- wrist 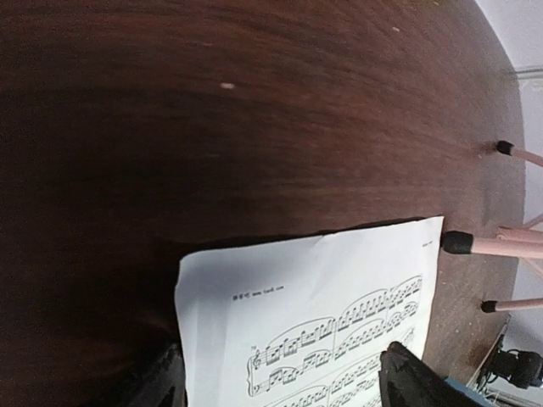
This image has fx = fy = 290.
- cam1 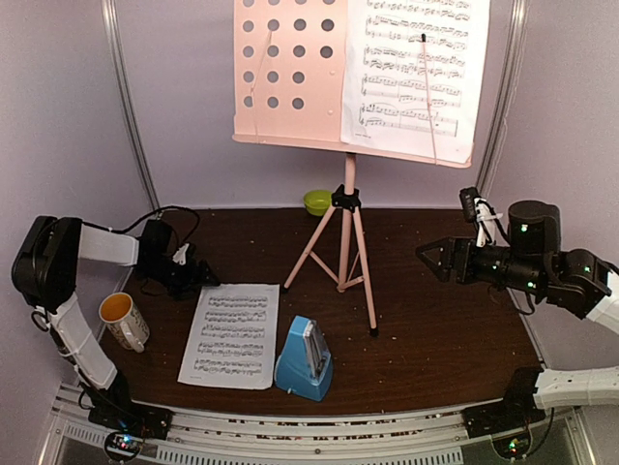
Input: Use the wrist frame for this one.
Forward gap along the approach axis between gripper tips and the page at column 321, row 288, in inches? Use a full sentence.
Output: Only counting the approach direction, the page at column 321, row 288 is forward of the fingertip plane by 1.7 inches.
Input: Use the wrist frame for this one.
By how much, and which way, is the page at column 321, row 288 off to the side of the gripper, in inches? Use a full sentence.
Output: With respect to the gripper tips, the lateral displacement of the page at column 321, row 288 is 0.8 inches right.
